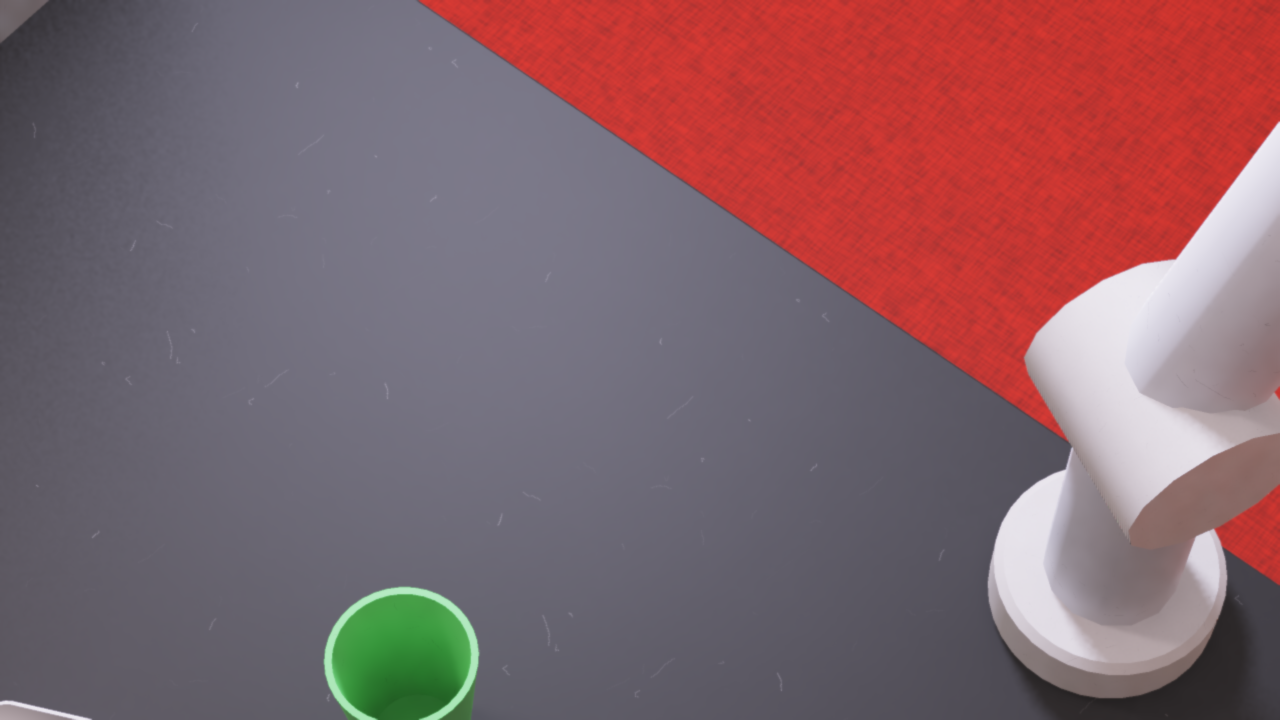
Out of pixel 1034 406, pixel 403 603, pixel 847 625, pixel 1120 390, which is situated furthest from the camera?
pixel 1034 406

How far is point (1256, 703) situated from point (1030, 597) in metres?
0.117

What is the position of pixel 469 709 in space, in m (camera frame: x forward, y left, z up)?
(1.241, 0.074, -0.152)

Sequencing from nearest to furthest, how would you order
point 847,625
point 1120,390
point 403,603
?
point 1120,390
point 403,603
point 847,625

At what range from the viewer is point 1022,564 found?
4.268 feet

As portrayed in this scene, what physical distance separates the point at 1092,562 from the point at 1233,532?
2.964 ft

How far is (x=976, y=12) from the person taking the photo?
2343mm

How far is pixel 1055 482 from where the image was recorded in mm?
1321

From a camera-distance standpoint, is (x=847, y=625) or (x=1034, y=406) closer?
(x=847, y=625)

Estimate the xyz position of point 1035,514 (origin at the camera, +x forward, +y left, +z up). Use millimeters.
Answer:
(1313, -182, -71)

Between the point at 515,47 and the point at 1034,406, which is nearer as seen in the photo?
the point at 1034,406

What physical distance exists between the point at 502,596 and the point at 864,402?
0.201 m

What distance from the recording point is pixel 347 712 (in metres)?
1.210

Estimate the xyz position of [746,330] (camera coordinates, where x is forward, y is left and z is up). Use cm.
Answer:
(140.2, -5.2, 1.5)

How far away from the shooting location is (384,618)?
4.086ft

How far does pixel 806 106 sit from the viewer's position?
7.540ft

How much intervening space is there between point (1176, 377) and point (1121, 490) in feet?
0.175

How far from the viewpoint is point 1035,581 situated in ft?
4.254

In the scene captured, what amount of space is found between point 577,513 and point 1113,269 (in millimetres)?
966

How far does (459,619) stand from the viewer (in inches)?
48.26

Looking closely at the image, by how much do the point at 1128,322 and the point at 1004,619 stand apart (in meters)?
0.212

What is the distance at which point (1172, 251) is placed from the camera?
7.313 ft

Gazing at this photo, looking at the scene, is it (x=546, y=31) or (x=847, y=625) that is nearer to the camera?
(x=847, y=625)
